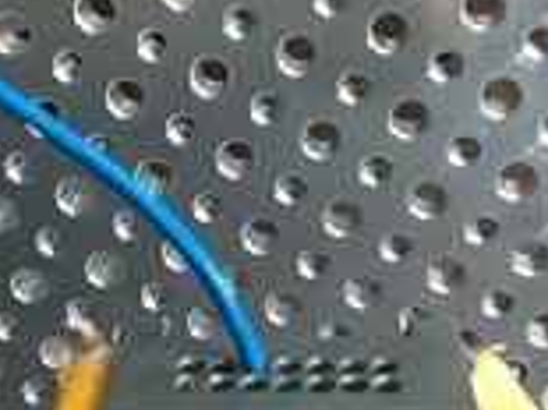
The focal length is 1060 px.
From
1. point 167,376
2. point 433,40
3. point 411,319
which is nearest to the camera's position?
point 167,376

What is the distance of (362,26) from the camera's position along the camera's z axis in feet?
0.75

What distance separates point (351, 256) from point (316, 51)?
5.0 centimetres

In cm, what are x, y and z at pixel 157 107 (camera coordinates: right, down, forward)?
(-2.6, -2.2, 24.1)

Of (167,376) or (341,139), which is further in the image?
(341,139)

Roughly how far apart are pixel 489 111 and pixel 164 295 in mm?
91

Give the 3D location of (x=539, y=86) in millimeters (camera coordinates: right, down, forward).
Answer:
(57, -25, 231)

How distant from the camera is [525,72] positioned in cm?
23.0

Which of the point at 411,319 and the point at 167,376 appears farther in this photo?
the point at 411,319

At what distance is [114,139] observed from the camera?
24.5cm

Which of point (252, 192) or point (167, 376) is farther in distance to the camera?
point (252, 192)

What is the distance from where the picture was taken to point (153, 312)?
10.36 inches

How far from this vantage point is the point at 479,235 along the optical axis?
0.25 meters

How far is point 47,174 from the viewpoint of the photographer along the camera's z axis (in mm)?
250

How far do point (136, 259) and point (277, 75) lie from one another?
0.191ft

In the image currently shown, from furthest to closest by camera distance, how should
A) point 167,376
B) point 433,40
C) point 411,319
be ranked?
1. point 411,319
2. point 433,40
3. point 167,376

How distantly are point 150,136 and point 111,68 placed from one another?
17 millimetres

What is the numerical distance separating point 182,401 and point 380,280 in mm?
148

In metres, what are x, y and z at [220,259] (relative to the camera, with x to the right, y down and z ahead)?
(-0.013, 0.013, 0.255)

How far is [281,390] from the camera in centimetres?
11.1

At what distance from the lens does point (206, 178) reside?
0.25 m

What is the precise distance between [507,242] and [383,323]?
3.6 cm

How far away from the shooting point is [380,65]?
232 mm
